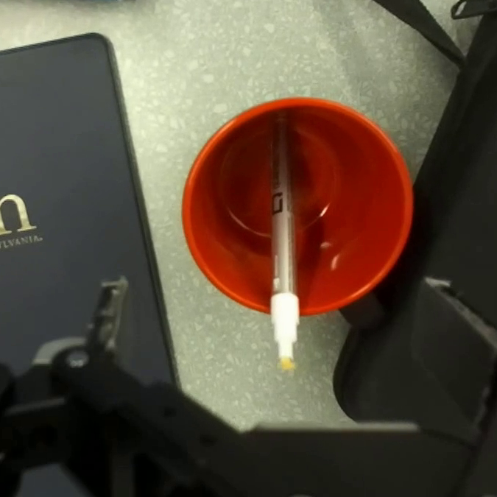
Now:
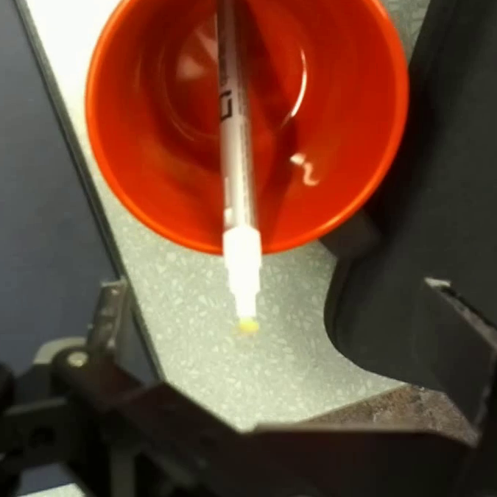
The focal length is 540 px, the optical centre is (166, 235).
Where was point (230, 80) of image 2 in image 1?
[282, 185]
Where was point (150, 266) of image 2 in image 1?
[190, 324]
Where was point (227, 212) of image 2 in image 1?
[276, 281]
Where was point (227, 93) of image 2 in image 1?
[279, 194]
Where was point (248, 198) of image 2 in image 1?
[291, 272]
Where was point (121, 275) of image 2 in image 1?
[165, 329]
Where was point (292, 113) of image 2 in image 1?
[320, 215]
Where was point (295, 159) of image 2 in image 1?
[323, 248]
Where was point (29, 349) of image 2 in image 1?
hidden
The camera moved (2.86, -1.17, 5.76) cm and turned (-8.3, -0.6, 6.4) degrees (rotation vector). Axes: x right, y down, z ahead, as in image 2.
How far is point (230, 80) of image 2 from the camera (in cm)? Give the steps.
In image 1: (282, 185)
Lens distortion: small
Corrected for the turn = (282, 185) rotated by (8.3, 0.6, -6.4) degrees = (280, 91)
Shift in x = 280 − 230 = 50 px
Pixels from centre = 280 − 166 = 114 px
Depth = (focal length × move right − pixels from centre × move ahead) ÷ shift = (540 × 2.86 − 114 × 5.76) ÷ 50 = (1544.4 − 656.64) ÷ 50 = 887.76 ÷ 50 = 17.8 cm
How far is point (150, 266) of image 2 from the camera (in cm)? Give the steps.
In image 1: (190, 324)
Lens distortion: small
Corrected for the turn = (190, 324) rotated by (8.3, 0.6, -6.4) degrees = (201, 242)
Shift in x = 201 − 150 = 51 px
Pixels from centre = 201 − 166 = 35 px
Depth = (focal length × move right − pixels from centre × move ahead) ÷ shift = (540 × 2.86 − 35 × 5.76) ÷ 51 = (1544.4 − 201.6) ÷ 51 = 1342.8 ÷ 51 = 26.3 cm
